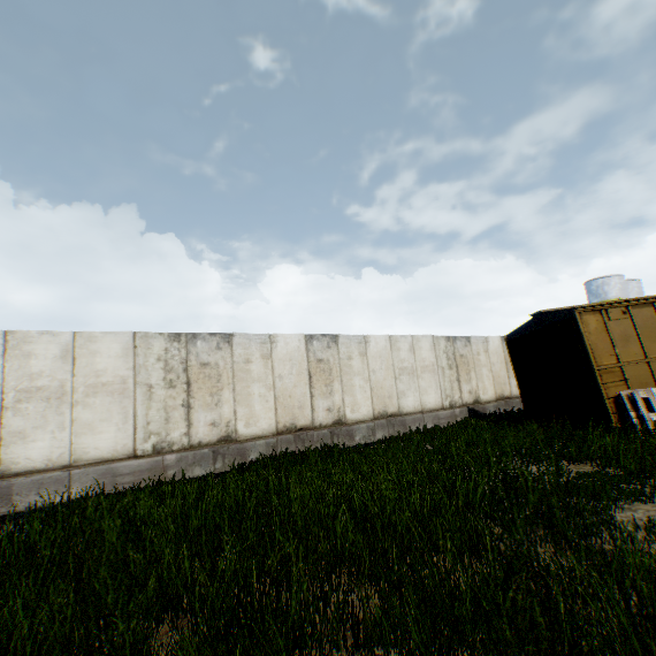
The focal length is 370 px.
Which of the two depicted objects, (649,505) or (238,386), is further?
(238,386)

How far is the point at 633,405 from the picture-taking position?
9.66 m

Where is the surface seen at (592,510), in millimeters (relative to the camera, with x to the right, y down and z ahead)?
(3292, 2281, 4714)

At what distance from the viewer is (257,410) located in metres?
10.3

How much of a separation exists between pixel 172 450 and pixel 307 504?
5.18 meters

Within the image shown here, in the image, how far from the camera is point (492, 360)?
17207 mm

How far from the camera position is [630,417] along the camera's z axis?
953 centimetres

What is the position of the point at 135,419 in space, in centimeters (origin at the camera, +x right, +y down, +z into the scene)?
(-455, 217, 858)

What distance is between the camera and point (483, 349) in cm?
1703

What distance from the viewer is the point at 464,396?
15602 mm

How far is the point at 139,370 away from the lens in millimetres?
8826

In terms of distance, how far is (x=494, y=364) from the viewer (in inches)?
679

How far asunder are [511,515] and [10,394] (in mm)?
9340

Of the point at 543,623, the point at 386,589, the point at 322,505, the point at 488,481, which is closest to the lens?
the point at 543,623

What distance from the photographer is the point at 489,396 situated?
16.6 metres

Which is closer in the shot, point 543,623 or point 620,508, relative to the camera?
point 543,623

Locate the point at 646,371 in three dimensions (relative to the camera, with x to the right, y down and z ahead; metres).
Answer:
(8.66, 1.19, 10.30)

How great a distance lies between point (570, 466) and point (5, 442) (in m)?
11.5

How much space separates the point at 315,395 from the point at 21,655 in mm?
8970

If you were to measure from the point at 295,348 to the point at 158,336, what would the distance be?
3.97m

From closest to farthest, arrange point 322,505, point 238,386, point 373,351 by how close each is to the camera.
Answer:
point 322,505
point 238,386
point 373,351

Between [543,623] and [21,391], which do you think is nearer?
[543,623]

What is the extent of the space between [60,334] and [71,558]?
545cm
